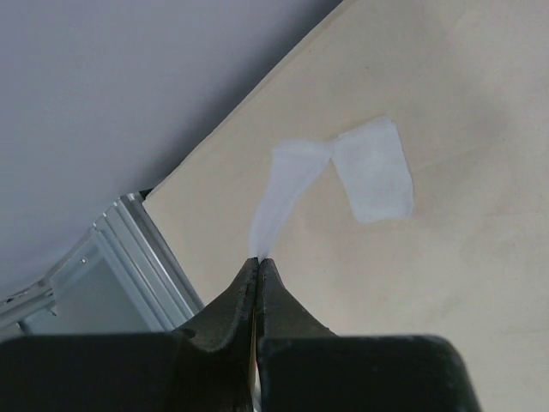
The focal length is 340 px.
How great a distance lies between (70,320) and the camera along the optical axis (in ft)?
1.669

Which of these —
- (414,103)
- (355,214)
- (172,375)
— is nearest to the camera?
(172,375)

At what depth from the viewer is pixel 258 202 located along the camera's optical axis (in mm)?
290

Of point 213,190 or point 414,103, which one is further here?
point 213,190

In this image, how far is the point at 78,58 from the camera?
0.152 meters

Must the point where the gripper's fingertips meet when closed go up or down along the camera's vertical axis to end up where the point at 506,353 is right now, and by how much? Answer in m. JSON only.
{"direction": "down", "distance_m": 0.077}

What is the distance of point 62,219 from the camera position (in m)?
0.336

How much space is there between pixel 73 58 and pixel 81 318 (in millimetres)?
460

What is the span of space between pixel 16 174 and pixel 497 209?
30.6 centimetres

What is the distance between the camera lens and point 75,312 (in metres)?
0.494

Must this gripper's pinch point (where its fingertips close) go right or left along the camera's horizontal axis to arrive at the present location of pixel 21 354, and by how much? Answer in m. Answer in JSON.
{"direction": "left", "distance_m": 0.017}

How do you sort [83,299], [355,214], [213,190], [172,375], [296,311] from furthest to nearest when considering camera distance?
1. [83,299]
2. [213,190]
3. [355,214]
4. [296,311]
5. [172,375]

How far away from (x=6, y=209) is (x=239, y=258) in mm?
188

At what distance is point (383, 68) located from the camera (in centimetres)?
21.3

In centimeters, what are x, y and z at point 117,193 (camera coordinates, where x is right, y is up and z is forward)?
(-17.5, 1.6, 35.7)

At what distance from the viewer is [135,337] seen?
3.4 cm

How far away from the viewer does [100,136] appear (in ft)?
0.755

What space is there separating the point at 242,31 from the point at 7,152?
0.154 meters

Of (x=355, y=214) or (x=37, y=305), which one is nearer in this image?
(x=355, y=214)

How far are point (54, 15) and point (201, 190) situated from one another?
198mm

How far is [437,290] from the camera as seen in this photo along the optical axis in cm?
24.1

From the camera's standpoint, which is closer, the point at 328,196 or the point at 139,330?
the point at 328,196

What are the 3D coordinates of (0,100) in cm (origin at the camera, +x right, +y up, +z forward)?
(-12.6, 4.9, 14.9)

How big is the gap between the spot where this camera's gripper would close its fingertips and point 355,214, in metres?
0.122

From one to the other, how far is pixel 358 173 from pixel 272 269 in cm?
13.3

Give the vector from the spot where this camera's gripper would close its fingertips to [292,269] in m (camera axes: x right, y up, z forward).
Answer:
(0.019, -0.029, 0.147)

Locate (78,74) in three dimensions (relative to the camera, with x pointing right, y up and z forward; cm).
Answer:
(-9.9, 6.6, 16.2)
